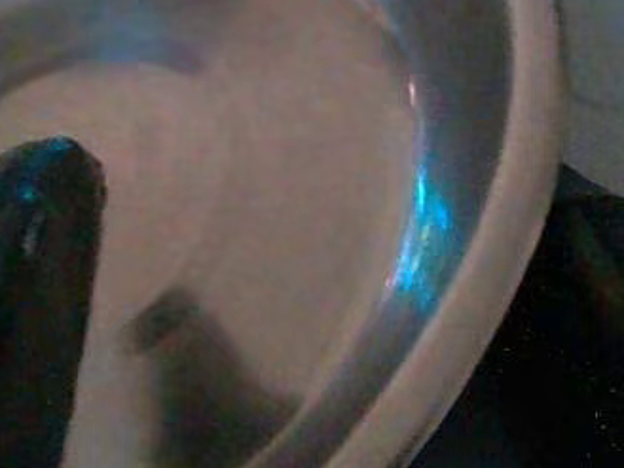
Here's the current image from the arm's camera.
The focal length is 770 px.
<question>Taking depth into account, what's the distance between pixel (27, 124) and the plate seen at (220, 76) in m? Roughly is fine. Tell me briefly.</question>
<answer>It's about 0.05 m.</answer>
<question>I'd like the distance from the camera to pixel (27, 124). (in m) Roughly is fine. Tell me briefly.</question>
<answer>Pixel (27, 124) sits about 0.16 m away.</answer>
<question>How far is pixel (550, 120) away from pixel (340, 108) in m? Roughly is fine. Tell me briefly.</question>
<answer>About 0.05 m apart.</answer>
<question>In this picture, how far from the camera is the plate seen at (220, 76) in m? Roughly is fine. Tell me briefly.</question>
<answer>The camera is 0.14 m from the plate seen at (220, 76).</answer>
